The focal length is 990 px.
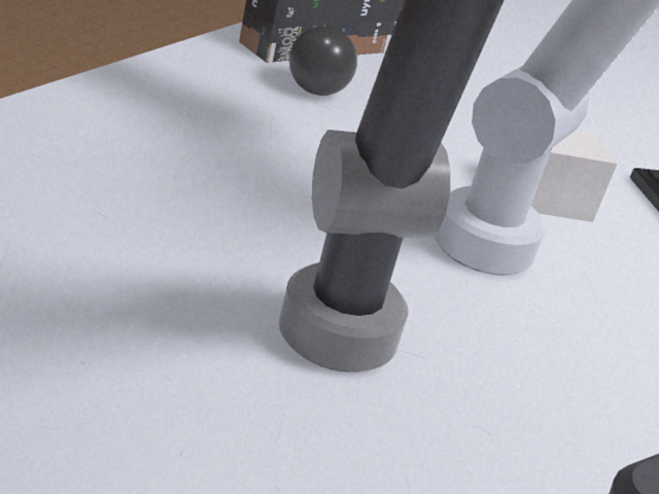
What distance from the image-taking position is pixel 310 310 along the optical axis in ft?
2.007

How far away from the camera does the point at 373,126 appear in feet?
1.787

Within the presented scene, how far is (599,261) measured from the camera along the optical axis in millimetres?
814

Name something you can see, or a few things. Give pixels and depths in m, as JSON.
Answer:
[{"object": "ball", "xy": [322, 61], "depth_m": 0.931}]

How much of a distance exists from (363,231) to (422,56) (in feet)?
0.397

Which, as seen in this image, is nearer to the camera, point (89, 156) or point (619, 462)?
point (619, 462)

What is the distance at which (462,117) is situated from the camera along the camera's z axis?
1006mm

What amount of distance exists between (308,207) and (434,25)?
0.316m

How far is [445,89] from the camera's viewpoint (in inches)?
20.27

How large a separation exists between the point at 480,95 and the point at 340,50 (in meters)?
0.258

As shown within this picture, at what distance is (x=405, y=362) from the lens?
0.646 m

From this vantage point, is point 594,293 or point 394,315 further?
point 594,293

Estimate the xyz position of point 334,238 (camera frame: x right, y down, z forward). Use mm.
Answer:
(3, -5, 600)

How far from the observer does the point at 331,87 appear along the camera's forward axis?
3.114 feet

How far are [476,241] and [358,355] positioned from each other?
0.577ft

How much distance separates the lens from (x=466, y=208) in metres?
0.768

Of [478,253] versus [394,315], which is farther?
[478,253]

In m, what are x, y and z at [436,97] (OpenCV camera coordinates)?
(0.056, -0.078, 0.518)
